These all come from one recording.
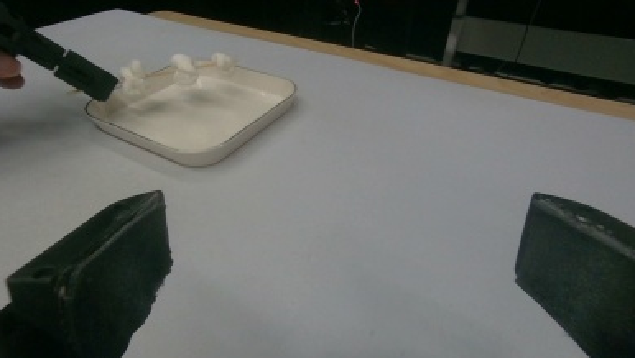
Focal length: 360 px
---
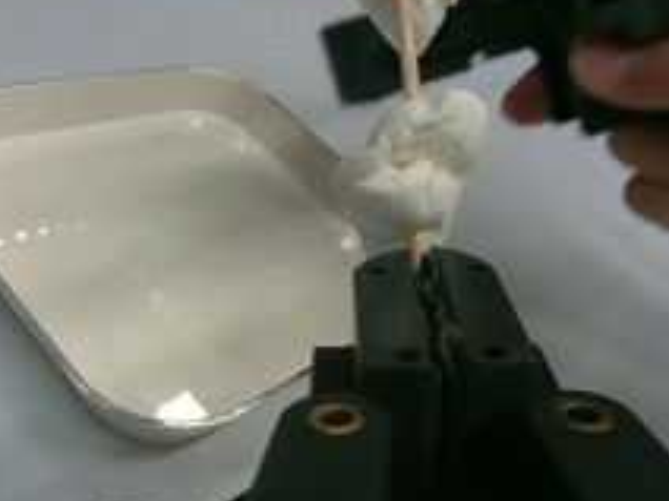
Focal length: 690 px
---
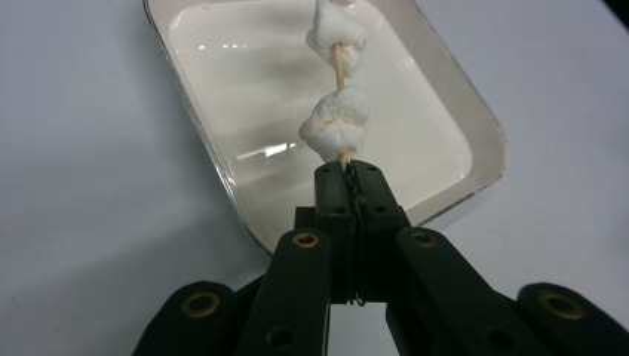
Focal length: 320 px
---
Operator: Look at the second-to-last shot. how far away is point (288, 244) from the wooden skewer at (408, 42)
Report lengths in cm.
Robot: 15.3 centimetres
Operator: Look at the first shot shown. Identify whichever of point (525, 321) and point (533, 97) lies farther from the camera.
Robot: point (533, 97)
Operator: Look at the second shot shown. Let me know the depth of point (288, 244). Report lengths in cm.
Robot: 26.8 centimetres
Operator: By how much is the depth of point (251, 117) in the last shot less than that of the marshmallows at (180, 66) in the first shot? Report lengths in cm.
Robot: 22.3 centimetres
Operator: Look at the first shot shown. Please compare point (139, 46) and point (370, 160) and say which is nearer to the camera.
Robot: point (370, 160)
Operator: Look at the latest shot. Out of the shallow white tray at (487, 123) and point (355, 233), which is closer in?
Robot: point (355, 233)
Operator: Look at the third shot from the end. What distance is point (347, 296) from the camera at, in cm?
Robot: 18.7 centimetres
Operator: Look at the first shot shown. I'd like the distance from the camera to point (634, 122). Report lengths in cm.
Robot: 34.6 centimetres
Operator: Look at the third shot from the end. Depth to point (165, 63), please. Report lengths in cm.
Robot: 43.5 centimetres
